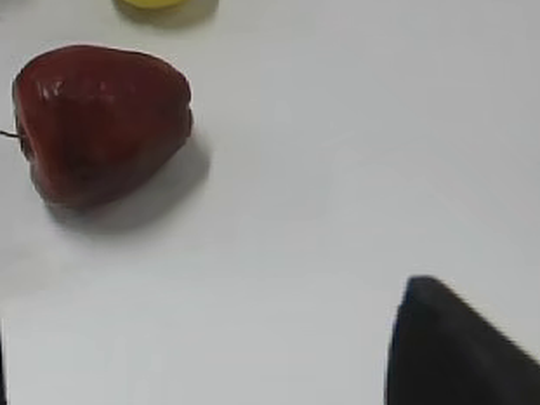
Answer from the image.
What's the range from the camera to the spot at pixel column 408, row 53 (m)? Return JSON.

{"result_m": 0.456}

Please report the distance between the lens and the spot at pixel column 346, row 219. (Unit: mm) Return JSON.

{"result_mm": 395}

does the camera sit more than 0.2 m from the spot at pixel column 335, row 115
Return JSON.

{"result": true}

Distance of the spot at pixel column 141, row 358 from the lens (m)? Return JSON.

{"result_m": 0.350}

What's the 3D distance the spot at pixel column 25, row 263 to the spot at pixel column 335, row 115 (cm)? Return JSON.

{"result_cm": 16.8}

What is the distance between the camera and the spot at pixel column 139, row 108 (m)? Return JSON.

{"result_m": 0.352}

